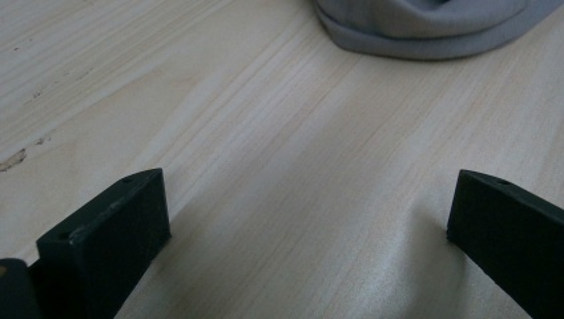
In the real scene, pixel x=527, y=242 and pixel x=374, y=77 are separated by 3.4 inches, point to point.
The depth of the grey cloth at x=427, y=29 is 4.7 inches.
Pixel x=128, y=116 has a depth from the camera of 4.6 inches.
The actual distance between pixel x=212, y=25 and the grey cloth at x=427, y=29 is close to 3.9 inches.
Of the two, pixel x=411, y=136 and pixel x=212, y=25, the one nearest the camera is pixel x=411, y=136.
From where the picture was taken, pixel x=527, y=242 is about 2.4 inches away.
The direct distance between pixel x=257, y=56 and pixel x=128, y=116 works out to 2.4 inches.
